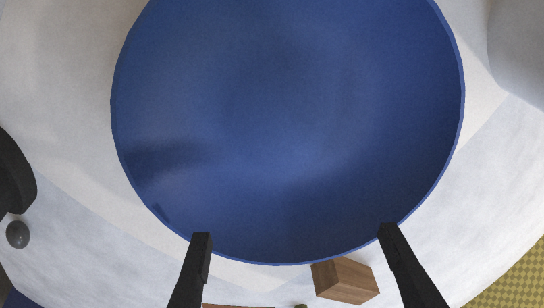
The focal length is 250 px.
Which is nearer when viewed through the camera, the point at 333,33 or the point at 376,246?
the point at 333,33

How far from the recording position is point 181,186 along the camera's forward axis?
0.431ft

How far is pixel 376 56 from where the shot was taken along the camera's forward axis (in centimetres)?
11.1

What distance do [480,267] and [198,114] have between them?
47.4 cm

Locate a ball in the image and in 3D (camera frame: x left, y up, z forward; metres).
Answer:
(17,234), at (0.268, -0.086, 0.157)

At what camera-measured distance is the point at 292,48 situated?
112 millimetres

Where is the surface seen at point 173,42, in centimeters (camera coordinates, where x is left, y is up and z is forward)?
(4.1, 4.6, 9.2)

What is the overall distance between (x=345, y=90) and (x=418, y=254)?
211mm

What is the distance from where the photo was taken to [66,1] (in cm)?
8.8

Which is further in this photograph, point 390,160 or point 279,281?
point 279,281

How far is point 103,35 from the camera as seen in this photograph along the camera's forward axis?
103 millimetres

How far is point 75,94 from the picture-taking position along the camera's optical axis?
0.384 ft

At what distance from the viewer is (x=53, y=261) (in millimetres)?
214

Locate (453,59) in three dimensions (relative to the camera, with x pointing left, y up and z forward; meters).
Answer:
(-0.081, 0.042, 0.085)

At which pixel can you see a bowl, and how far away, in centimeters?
(287,115), 13.1 centimeters

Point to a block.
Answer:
(344, 281)

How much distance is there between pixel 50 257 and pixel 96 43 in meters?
0.287

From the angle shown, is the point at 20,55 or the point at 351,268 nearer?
the point at 20,55

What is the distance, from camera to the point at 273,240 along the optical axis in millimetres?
152

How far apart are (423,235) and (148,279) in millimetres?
286
